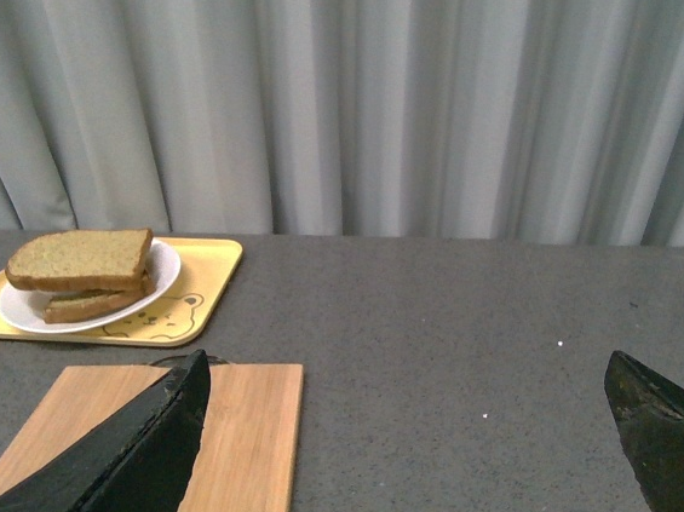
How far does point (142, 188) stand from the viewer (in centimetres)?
73.8

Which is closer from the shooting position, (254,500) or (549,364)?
(254,500)

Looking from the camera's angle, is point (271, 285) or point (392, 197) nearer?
point (271, 285)

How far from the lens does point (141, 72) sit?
2.192 feet

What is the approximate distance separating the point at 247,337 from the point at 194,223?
0.298 meters

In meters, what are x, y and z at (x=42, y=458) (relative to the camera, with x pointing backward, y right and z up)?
(-0.404, -0.247, -0.167)

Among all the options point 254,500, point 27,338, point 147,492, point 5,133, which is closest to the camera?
point 147,492

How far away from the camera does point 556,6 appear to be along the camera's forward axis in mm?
608

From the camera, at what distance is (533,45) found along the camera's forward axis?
2.031 ft

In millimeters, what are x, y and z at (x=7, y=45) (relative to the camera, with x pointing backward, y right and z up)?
(-646, -442, 279)

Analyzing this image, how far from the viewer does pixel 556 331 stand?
545mm

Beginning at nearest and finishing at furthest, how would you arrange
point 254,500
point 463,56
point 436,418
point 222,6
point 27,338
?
point 254,500 → point 436,418 → point 27,338 → point 222,6 → point 463,56

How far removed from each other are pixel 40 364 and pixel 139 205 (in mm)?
303

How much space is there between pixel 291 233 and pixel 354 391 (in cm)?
37.3

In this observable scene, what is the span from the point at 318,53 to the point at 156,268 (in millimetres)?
348

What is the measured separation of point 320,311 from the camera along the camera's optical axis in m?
0.589

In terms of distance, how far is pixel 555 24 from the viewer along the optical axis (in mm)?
621

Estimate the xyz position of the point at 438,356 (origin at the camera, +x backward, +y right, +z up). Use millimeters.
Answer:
(-512, 104, -107)

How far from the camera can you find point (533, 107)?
676 mm

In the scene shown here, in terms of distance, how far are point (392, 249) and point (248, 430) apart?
0.380 m

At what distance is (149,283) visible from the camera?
56.9 centimetres

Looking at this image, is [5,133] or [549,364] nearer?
[549,364]

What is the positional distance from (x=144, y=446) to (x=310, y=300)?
536mm
